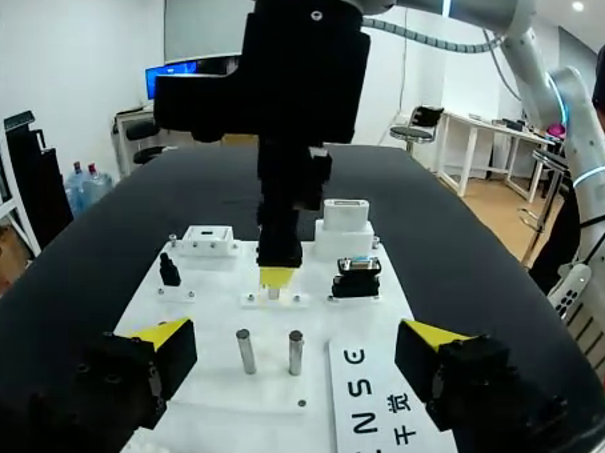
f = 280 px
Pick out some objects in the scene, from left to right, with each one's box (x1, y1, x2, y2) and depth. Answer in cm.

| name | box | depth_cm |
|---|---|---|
| plastic water bottle | [64, 161, 87, 217] | 146.8 |
| plastic water bottle | [83, 164, 112, 209] | 153.7 |
| computer monitor | [145, 61, 197, 100] | 239.2 |
| black plastic part | [160, 253, 181, 286] | 22.2 |
| metal peg | [236, 329, 256, 374] | 15.0 |
| metal peg | [289, 330, 304, 376] | 14.7 |
| white plastic block | [314, 220, 374, 261] | 28.4 |
| white plastic block | [324, 200, 369, 232] | 27.5 |
| white desk | [436, 111, 550, 203] | 197.3 |

